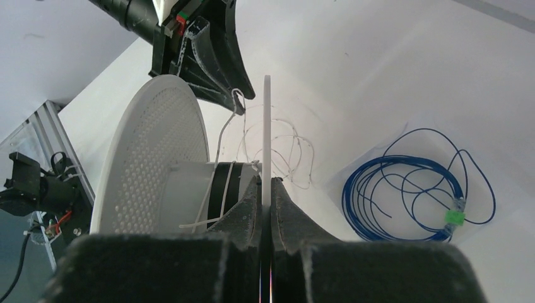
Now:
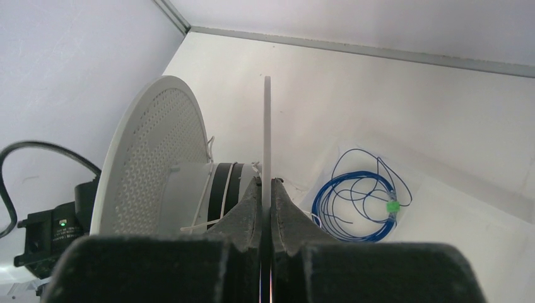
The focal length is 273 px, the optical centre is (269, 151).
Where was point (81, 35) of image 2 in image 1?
out of view
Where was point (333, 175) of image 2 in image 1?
[386, 152]
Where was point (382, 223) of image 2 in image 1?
[431, 231]
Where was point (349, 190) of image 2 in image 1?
[402, 177]
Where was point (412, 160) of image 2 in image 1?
[502, 168]
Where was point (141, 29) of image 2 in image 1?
out of view
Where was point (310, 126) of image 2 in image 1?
[377, 83]
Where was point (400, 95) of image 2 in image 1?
[517, 80]
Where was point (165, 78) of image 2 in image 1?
moved
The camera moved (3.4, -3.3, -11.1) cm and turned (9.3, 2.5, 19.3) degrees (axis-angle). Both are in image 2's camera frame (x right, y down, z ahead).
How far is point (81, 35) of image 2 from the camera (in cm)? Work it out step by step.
Match in image 1: out of view, so can't triangulate
Depth ≈ 68.4 cm
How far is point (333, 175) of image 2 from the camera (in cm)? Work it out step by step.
Match in image 1: (386, 152)
Lens distortion: small
Corrected for the turn = (386, 152) rotated by (-9.3, -2.5, -19.3) degrees = (374, 159)
Shift in x = 374 - 333 = 41 px
Pixels from centre = 374 - 269 = 105 px
Depth = (focal length × move right - pixels from centre × move ahead) / shift = (273 × 3.4 - 105 × (-11.1)) / 41 = (928.2 - (-1165.5)) / 41 = 2093.7 / 41 = 51.1 cm
